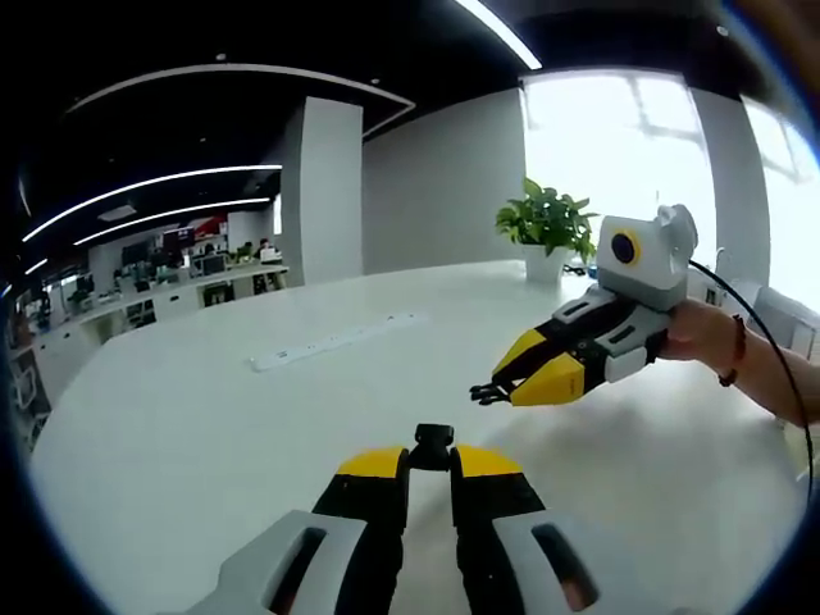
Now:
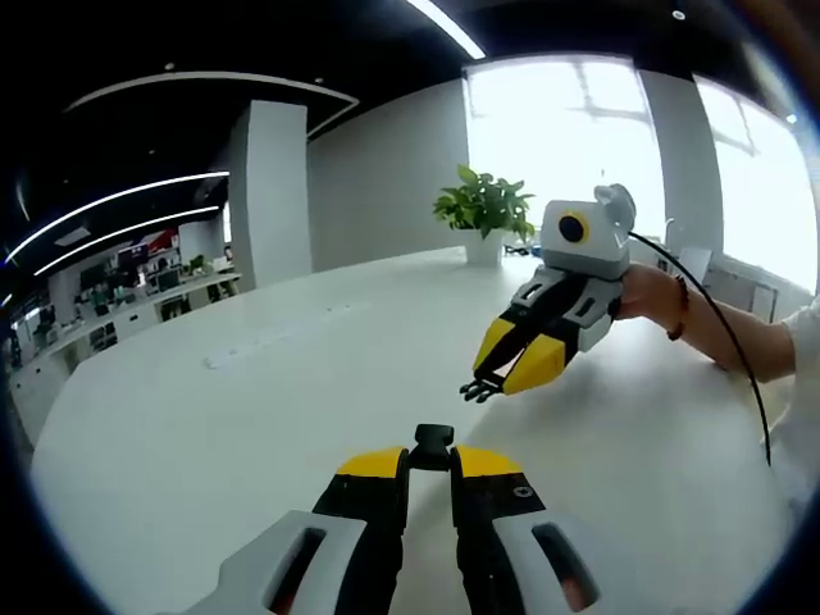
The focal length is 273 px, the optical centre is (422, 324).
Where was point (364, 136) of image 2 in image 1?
[420, 141]
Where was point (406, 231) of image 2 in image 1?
[460, 240]
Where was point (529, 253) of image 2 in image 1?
[586, 273]
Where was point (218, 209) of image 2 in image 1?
[269, 201]
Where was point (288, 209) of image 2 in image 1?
[341, 208]
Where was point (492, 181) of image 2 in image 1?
[557, 196]
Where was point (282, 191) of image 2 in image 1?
[336, 189]
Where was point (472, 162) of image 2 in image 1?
[528, 173]
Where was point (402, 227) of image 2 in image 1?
[456, 235]
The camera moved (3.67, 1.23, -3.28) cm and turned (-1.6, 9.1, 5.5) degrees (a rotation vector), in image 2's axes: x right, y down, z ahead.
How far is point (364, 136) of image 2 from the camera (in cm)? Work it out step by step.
Same point in image 1: (420, 141)
Lens distortion: too large to triangulate
Estimated depth ≈ 255.1 cm
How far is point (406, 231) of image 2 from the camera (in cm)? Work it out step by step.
Same point in image 1: (460, 240)
Lens distortion: small
Corrected for the turn = (460, 240) rotated by (1.6, -9.1, -5.5) degrees = (408, 231)
Shift in x = 408 - 406 = 2 px, too small to triangulate
Estimated depth ≈ 272.5 cm
